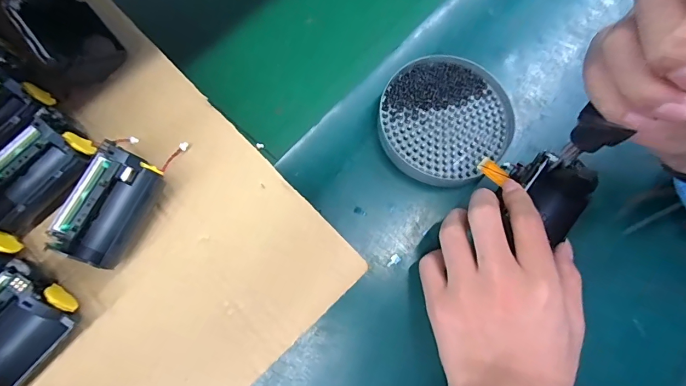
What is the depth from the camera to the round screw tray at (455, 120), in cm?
33.9
